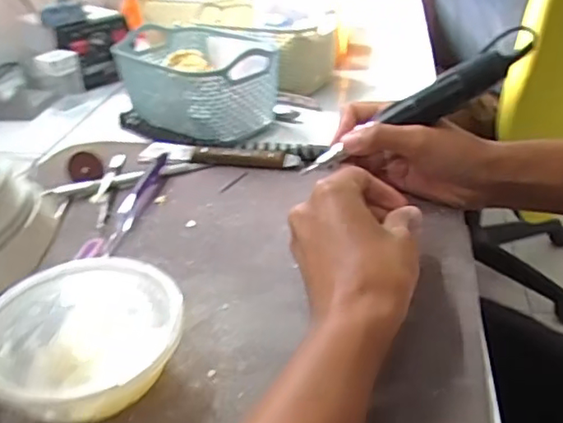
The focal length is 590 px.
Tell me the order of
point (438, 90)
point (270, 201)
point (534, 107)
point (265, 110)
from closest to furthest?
1. point (438, 90)
2. point (270, 201)
3. point (265, 110)
4. point (534, 107)

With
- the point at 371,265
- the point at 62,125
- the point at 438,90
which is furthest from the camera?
the point at 62,125

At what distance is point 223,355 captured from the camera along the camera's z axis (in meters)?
0.339

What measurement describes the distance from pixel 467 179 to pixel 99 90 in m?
0.488

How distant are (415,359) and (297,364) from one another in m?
0.097

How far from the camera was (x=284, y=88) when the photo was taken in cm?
68.3

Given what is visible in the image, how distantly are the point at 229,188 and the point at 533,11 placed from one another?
2.651ft

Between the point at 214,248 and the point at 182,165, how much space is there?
0.135m

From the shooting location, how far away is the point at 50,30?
707mm

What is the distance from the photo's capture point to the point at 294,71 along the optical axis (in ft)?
2.212

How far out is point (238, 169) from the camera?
1.763ft

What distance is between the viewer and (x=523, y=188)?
445 millimetres

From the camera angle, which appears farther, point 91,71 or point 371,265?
point 91,71

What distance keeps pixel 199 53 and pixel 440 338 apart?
447 millimetres

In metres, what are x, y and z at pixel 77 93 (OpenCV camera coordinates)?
(-0.249, -0.144, 0.725)

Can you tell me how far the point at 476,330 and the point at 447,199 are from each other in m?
0.141

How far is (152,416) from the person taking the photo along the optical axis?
0.305 metres

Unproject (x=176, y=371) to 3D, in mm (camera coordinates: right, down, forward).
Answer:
(-58, 89, 331)

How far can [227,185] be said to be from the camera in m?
0.513

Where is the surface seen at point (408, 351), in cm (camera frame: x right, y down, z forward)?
(7.1, 7.9, 33.4)

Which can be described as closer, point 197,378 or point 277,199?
point 197,378

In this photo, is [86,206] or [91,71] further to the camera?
[91,71]

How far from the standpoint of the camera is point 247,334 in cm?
35.4
